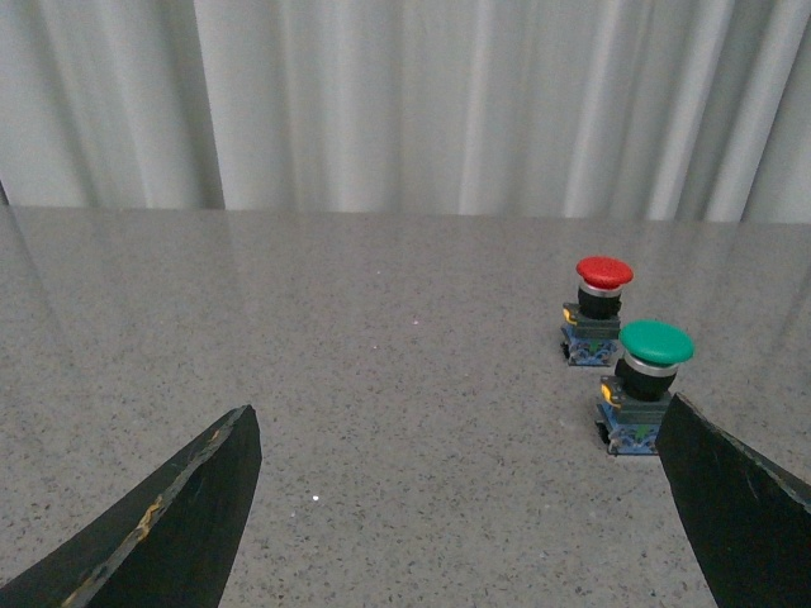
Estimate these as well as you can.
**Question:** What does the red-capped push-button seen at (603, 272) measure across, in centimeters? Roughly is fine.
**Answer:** Approximately 4 cm.

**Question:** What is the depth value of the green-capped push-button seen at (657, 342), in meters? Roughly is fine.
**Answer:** Approximately 0.27 m.

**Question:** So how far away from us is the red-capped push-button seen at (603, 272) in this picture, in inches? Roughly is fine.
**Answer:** Approximately 14 in.

